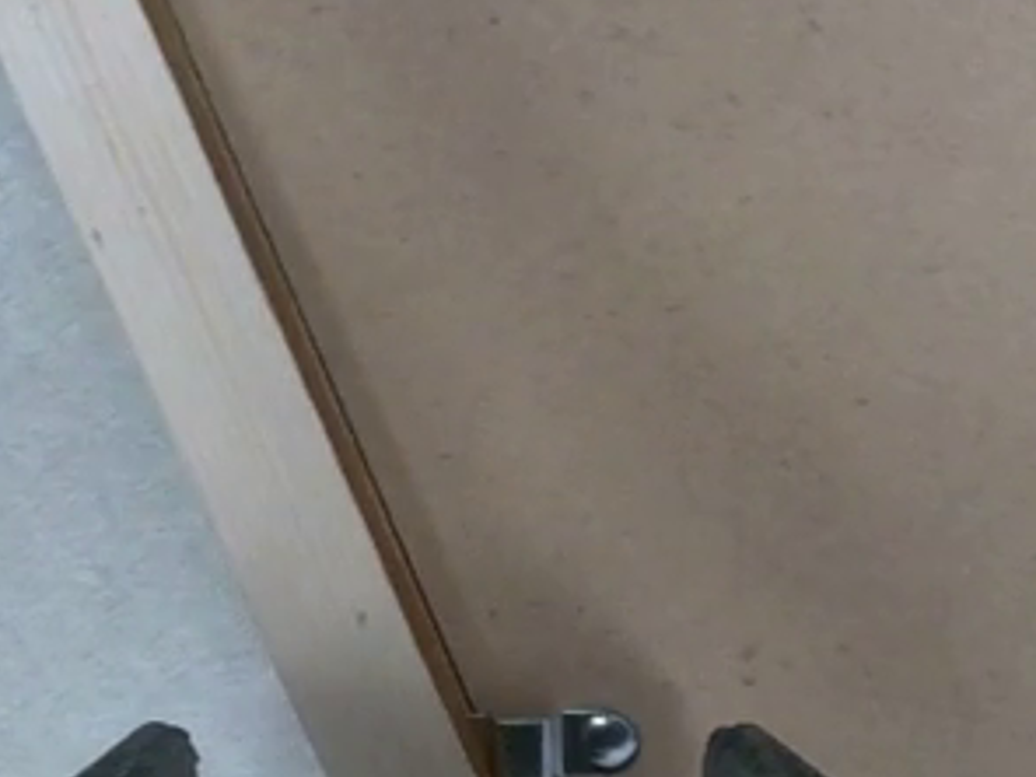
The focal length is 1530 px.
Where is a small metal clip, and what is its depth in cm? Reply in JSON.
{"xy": [586, 740], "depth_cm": 16.6}
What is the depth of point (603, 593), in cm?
16.4
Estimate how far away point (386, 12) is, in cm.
14.9
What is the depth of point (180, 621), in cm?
17.7
